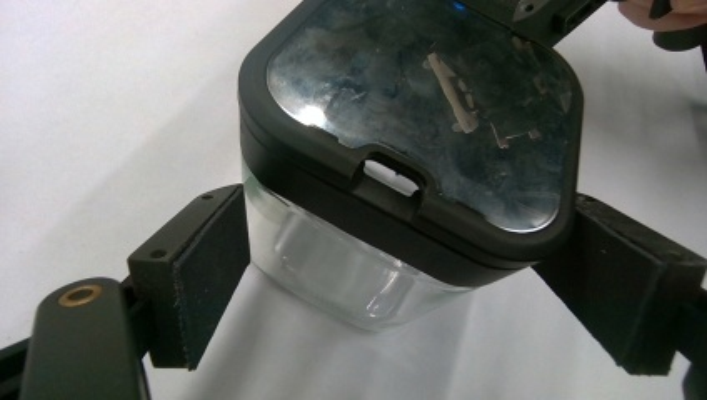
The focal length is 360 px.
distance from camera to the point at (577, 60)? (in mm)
About 272 millimeters
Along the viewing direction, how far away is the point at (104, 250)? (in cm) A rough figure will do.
About 13 centimeters
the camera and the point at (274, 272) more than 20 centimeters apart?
No
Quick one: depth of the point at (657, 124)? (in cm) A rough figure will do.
About 26 centimeters
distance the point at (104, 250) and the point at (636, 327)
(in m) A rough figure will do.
About 0.15 meters
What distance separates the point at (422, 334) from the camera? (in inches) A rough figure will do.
About 6 inches
